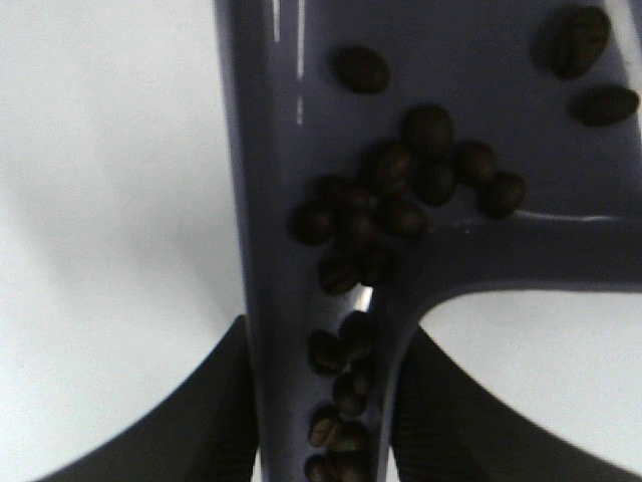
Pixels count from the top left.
Operator: How far does the camera sit from the dustpan seen at [302, 121]?
Robot: In this image, the depth of the dustpan seen at [302, 121] is roughly 4.4 in.
Operator: If I'm looking through this camera, how far away is the spot at [53, 143]?
Robot: The camera is separated from the spot at [53, 143] by 5.0 in.
Operator: Between the dustpan seen at [302, 121] and the spot at [429, 349], how far is it?
Robot: A string stretched from the spot at [429, 349] to the dustpan seen at [302, 121] would measure 2.2 in.
Operator: Quick check: how far is the spot at [403, 107] from the spot at [281, 80]?
Robot: The 3D distance between the spot at [403, 107] and the spot at [281, 80] comes to 1.1 in.
Operator: Less than 7.3 in between the lens and the spot at [403, 107]? Write 1 for yes and 0 for no.
Robot: 1
Operator: Where along the depth axis is the spot at [587, 455], counting from the camera?
Robot: From the viewpoint of this photo, the spot at [587, 455] is 2.6 in away.
Operator: How far back from the lens is the spot at [331, 254]?
Robot: The spot at [331, 254] has a depth from the camera of 4.8 in.
